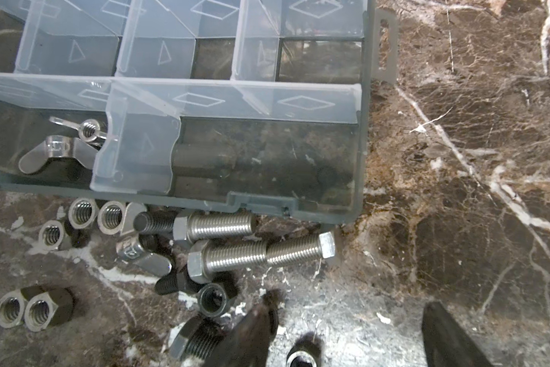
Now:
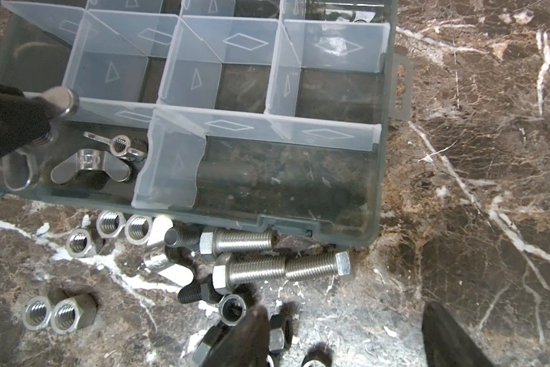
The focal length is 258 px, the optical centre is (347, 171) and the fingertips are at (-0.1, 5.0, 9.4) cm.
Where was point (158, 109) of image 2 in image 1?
[117, 82]
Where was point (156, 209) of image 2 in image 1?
[122, 192]
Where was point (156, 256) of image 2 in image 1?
[129, 245]
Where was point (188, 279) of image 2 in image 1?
[167, 270]
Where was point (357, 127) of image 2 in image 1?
[334, 89]
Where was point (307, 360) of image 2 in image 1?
[293, 351]
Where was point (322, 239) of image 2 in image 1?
[304, 219]
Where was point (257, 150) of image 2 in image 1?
[235, 129]
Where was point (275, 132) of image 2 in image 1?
[250, 105]
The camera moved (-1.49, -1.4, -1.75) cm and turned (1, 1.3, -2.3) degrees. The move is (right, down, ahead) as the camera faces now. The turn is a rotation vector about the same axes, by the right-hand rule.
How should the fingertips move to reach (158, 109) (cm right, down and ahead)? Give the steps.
In image 1: (117, 82)
Lens distortion: small
With the camera's turn undone = (117, 82) rotated by (-1, -1.3, 2.3) degrees = (112, 76)
Disparity in x = 112 - 158 = -46 px
Pixels from centre = 112 - 347 = -235 px
Depth = (focal length * move right - pixels from centre * move ahead) / disparity = (258 * (-1.49) - (-235) * (-1.75)) / (-46) = (-384.42 - 411.25) / (-46) = -795.67 / (-46) = 17.3 cm
Right of the camera: about -12.7 cm
Down from the camera: about -3.9 cm
From the fingertips = (right, down, depth) - fingertips = (-12.7, -3.9, 17.3) - (-0.1, 5.0, 9.4) = (-12.6, -8.9, 7.9) cm
Between the fingers? no
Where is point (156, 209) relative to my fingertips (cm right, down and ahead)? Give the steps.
In image 1: (122, 192)
Lens distortion: small
With the camera's turn undone = (122, 192) rotated by (-1, -1.3, 2.3) degrees = (110, 188)
Disparity in x = 110 - 156 = -46 px
Pixels from centre = 110 - 347 = -237 px
Depth = (focal length * move right - pixels from centre * move ahead) / disparity = (258 * (-1.49) - (-237) * (-1.75)) / (-46) = (-384.42 - 414.75) / (-46) = -799.17 / (-46) = 17.4 cm
Right of the camera: about -13.0 cm
Down from the camera: about 2.4 cm
From the fingertips = (right, down, depth) - fingertips = (-13.0, 2.4, 17.4) - (-0.1, 5.0, 9.4) = (-12.9, -2.6, 8.0) cm
Between the fingers? no
